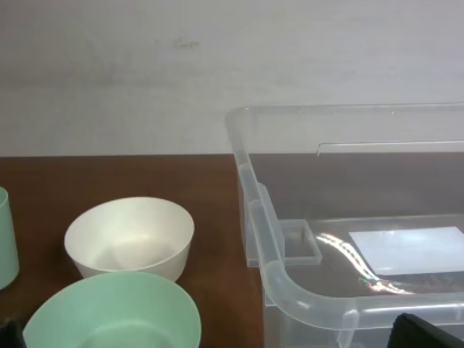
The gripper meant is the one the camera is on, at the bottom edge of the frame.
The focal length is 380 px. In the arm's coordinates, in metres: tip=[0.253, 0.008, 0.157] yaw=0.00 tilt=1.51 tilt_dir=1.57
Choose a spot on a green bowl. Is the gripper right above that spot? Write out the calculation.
Green bowl: at (111, 341)
Going straight down, the gripper lands: below the image
Error right in the image ≈ -0.079 m
Error up in the image ≈ 0.140 m
Image right, in the arm's axes = (cos(yaw), sin(yaw)) = (cos(0.00), sin(0.00)) = (1.000, 0.000)
Image up, in the arm's axes = (-sin(yaw), cos(yaw)) = (0.000, 1.000)
Move = error right × image right + error up × image up = -0.079 × (1.000, 0.000) + 0.140 × (0.000, 1.000) = (-0.079, 0.140) m
Target = tip + move = (0.253, 0.008) + (-0.079, 0.140) = (0.174, 0.148) m
Distance to move = √((-0.079)² + 0.140²) = 0.161 m
Lined up (within 0.02 m)? 0.161 ≥ 0.02, so no
